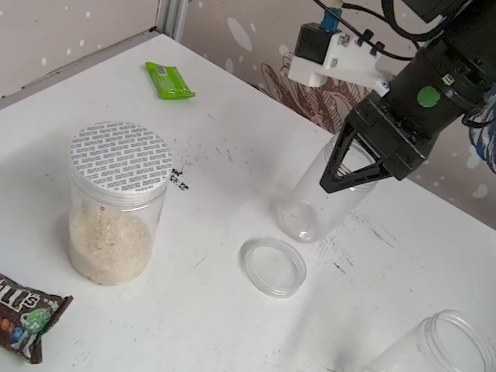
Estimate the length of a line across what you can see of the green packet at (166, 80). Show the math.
Actual span ≈ 7.4 cm
Opposite edges: (154, 63), (180, 100)
Span in pixels = √((180 - 154)² + (100 - 63)²) = 45 px
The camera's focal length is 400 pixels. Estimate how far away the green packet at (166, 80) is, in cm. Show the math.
Distance from the camera = focal length × actual span / span in pixels = 400 × 7.4 / 45 = 65.8 cm
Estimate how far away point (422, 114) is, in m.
0.312
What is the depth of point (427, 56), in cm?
30.1
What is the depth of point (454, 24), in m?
0.285
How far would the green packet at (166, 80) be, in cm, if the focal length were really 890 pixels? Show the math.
Distance from the camera = focal length × actual span / span in pixels = 890 × 7.4 / 45 = 146.4 cm
